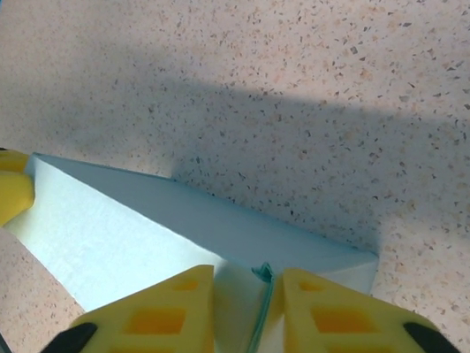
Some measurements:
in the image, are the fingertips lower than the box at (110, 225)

yes

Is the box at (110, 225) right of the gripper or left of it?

left

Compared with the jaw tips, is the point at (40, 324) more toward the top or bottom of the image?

bottom

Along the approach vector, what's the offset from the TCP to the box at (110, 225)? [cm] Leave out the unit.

3.5

